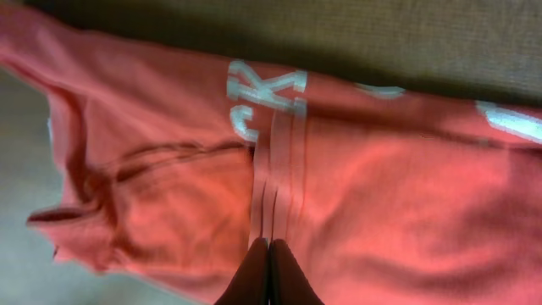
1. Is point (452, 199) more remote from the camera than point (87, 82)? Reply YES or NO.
NO
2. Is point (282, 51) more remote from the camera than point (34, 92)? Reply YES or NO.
NO
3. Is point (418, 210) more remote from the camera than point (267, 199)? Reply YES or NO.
NO
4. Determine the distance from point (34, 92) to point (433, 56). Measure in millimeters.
284 mm
